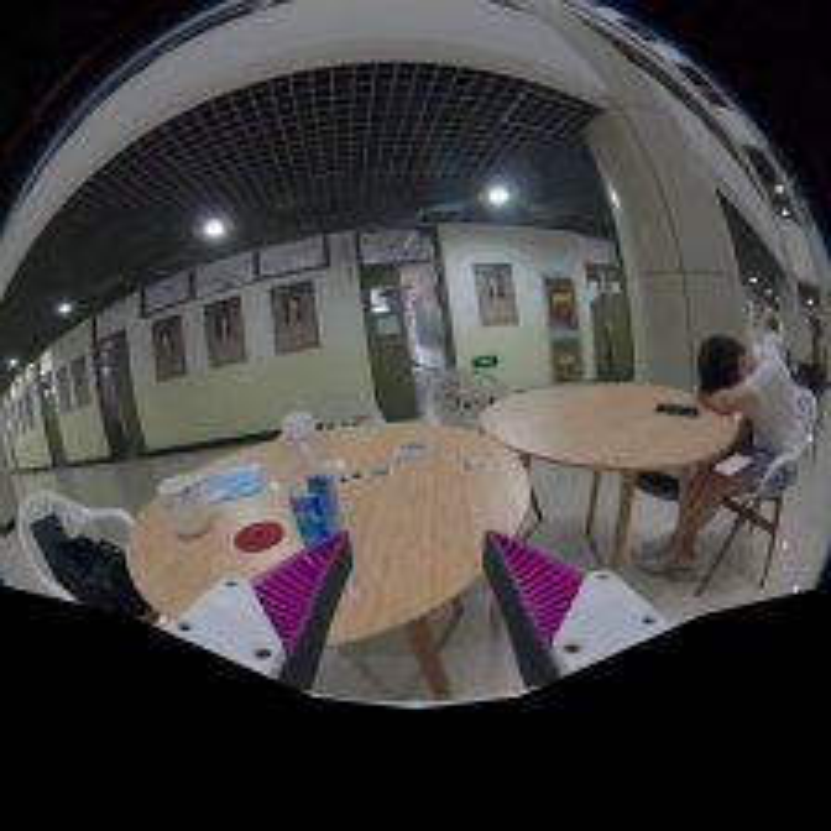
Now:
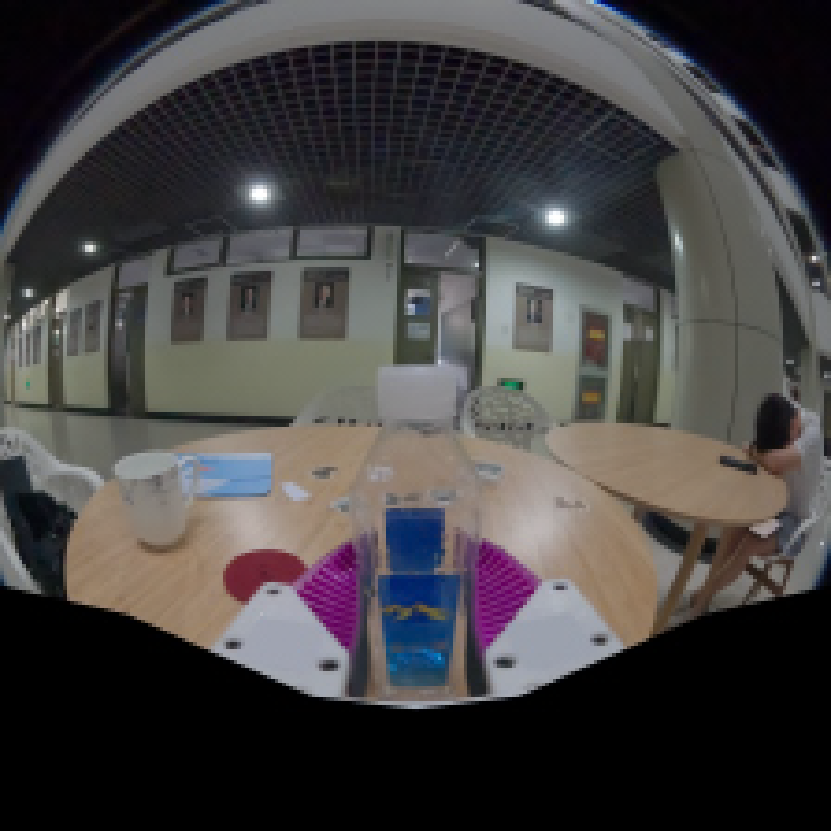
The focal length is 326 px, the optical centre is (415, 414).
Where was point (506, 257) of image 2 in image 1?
[460, 240]
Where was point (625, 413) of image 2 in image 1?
[603, 370]
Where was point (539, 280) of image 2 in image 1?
[496, 256]
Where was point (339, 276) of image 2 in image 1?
[303, 288]
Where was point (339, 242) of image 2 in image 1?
[298, 256]
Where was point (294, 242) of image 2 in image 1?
[256, 265]
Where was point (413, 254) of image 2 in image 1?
[372, 252]
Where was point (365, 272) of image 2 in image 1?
[327, 280]
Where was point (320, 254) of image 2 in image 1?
[282, 270]
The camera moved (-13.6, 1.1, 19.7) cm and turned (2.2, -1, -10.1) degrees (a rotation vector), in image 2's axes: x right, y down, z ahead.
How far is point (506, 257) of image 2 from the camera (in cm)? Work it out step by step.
Same point in image 1: (460, 240)
Lens distortion: too large to triangulate
Estimated depth ≈ 401.3 cm
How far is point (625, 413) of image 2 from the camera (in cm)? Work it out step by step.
Same point in image 1: (603, 370)
Lens distortion: too large to triangulate
Estimated depth ≈ 479.4 cm
